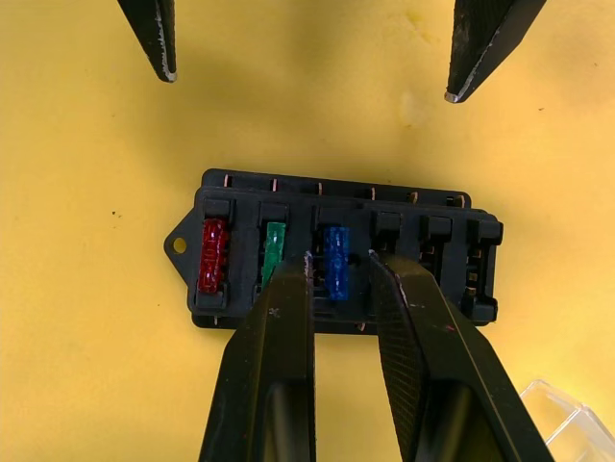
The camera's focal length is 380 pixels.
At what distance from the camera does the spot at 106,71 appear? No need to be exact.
12 centimeters
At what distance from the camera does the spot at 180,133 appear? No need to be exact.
13 centimeters
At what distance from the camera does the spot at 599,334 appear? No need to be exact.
15 centimeters
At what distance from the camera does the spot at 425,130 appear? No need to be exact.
14 centimeters
